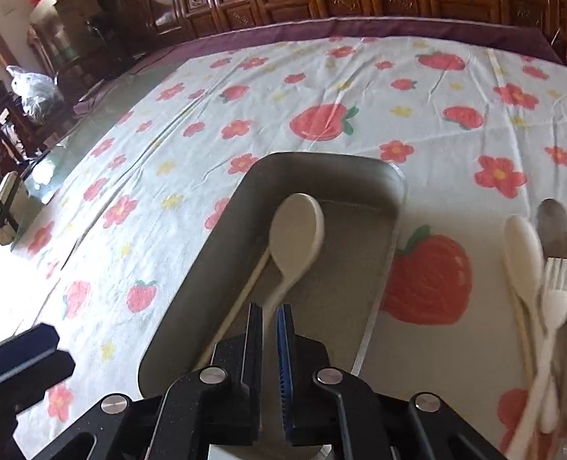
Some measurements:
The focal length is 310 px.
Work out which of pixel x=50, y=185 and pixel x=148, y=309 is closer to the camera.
pixel x=148, y=309
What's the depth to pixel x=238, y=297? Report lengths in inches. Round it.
9
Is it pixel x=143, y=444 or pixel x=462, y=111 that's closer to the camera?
pixel x=143, y=444
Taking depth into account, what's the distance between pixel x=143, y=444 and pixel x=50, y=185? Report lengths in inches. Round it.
25
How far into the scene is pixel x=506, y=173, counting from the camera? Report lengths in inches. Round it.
9
